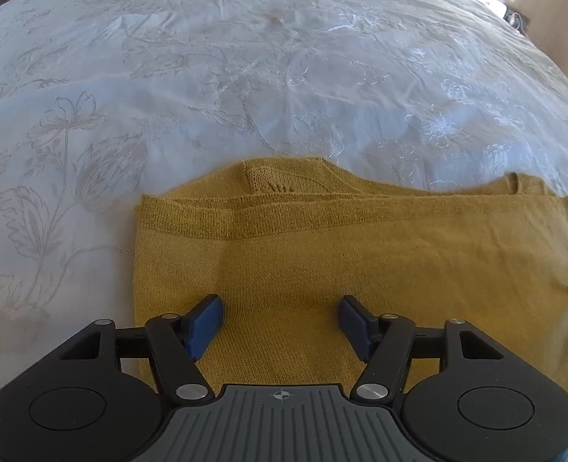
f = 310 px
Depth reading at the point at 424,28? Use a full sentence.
Relative to the camera, the point at 424,28 sits at a depth of 43.8 centimetres.
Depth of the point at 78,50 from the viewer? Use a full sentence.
From where the picture was taken, the point at 78,50 is about 24.8 centimetres away.
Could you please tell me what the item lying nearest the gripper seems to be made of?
Soft knitted or woven fabric
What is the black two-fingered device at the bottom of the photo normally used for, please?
It is normally used for grasping and holding objects.
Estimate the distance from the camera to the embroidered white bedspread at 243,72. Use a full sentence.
As far as I can tell, the embroidered white bedspread at 243,72 is 24.5 centimetres from the camera.
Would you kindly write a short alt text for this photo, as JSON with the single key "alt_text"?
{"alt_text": "A black gripper above a mustard-yellow piece of cloth lying on a pale, floral-patterned cover"}
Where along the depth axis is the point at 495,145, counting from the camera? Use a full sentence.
The camera sees the point at 495,145 at a depth of 25.4 centimetres.
